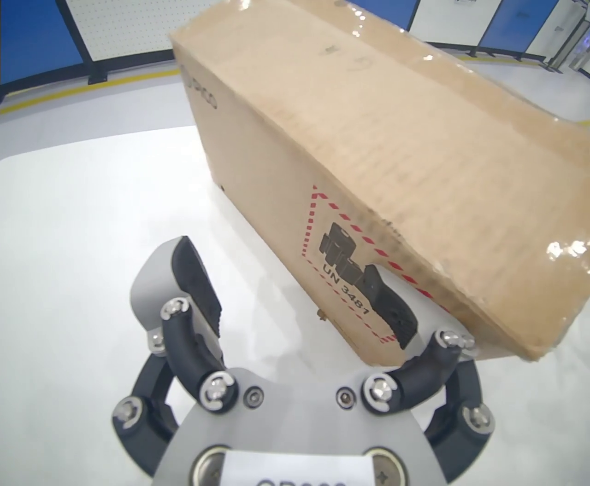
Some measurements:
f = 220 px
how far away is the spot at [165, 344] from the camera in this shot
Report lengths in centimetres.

~7.1 centimetres

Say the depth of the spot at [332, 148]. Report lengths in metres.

~0.107 metres

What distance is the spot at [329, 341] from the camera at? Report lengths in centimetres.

~21.7 centimetres

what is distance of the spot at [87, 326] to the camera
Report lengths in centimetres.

~20.3 centimetres

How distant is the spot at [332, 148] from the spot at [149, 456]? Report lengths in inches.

~5.1 inches

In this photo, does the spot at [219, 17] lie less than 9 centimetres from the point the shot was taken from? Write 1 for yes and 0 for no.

0

